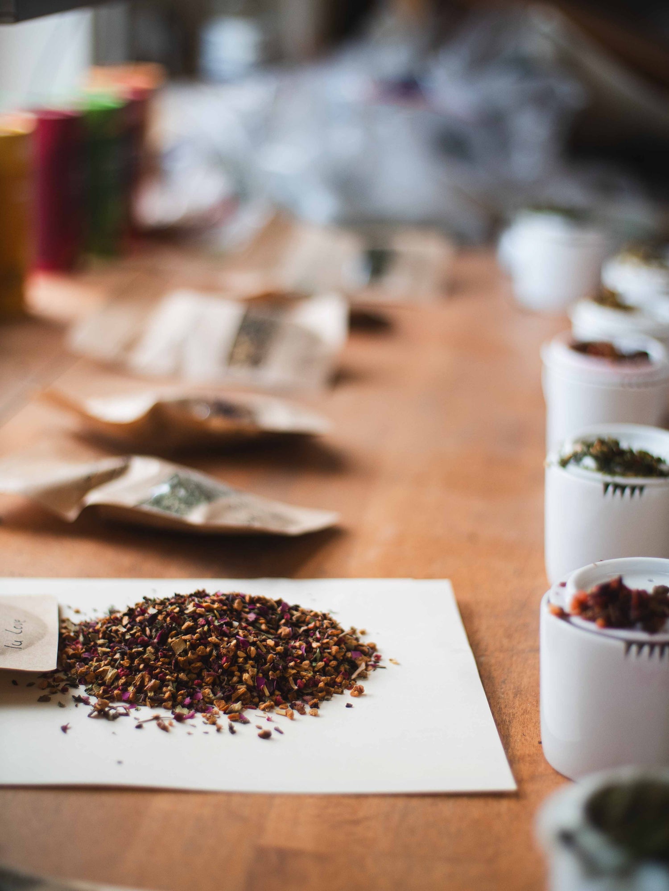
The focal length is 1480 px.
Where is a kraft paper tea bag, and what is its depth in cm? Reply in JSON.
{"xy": [188, 419], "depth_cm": 81.0}
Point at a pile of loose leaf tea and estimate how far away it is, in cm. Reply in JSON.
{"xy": [215, 657], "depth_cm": 64.8}
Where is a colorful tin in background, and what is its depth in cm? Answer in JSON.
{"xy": [106, 173], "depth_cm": 114.8}
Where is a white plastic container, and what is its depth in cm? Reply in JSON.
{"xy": [551, 259], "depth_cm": 111.6}
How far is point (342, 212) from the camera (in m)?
1.262
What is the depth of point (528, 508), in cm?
79.6
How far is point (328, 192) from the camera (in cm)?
126.3
